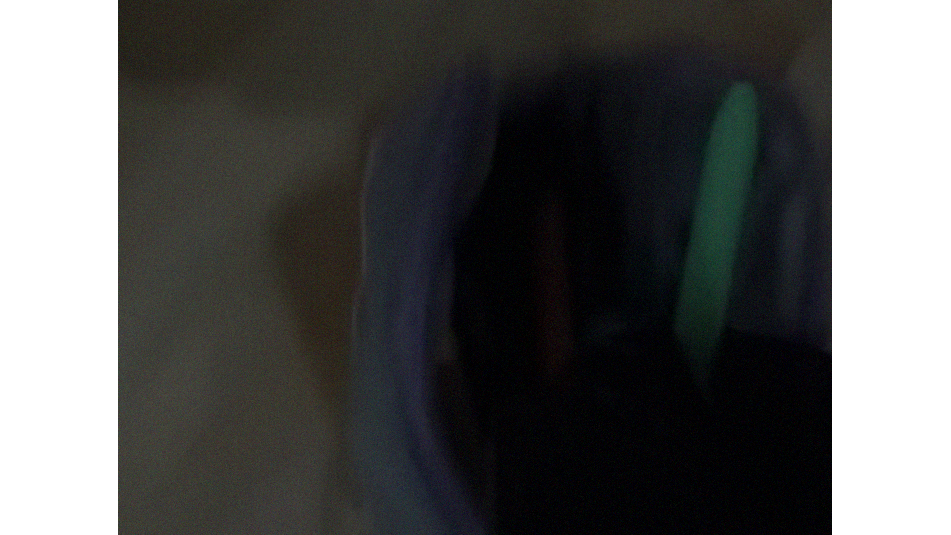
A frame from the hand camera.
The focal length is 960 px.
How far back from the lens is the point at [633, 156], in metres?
0.234 m

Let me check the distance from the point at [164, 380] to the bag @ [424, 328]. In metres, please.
0.116 m

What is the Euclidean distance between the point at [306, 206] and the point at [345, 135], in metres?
0.024 m

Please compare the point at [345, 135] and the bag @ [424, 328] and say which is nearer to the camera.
the bag @ [424, 328]

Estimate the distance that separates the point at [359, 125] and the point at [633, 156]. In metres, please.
0.089 m

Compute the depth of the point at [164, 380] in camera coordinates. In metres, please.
0.275 m

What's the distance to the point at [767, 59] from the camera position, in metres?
0.305 m

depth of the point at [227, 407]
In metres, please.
0.278 m

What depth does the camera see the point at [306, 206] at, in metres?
0.281 m

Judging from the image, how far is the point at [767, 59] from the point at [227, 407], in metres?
0.198 m

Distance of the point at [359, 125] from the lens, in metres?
0.283 m

